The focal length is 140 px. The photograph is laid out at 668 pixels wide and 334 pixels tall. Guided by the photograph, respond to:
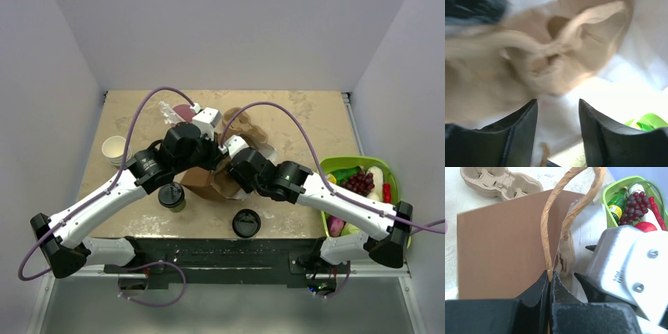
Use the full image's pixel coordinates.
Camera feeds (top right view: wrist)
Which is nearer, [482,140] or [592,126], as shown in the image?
[482,140]

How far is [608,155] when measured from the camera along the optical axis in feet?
0.20

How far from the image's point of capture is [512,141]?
0.220 ft

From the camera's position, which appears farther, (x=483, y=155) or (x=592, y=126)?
(x=592, y=126)

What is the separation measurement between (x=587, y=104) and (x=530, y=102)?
54mm

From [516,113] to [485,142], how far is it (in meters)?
0.05

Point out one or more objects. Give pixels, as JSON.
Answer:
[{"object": "pulp cup carrier", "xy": [563, 48]}]

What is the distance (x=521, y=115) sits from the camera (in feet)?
0.31

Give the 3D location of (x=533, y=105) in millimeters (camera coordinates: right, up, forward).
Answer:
(-23, -18, 123)

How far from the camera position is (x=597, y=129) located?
0.251ft

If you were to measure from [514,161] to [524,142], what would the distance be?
0.02m

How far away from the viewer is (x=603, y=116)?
0.309 feet

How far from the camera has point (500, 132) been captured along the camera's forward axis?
2.25 inches

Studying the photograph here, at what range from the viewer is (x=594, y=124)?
81 mm

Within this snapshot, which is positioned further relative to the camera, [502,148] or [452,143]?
[502,148]

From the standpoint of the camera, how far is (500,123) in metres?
0.08

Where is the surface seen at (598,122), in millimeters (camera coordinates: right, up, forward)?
(23, -22, 81)
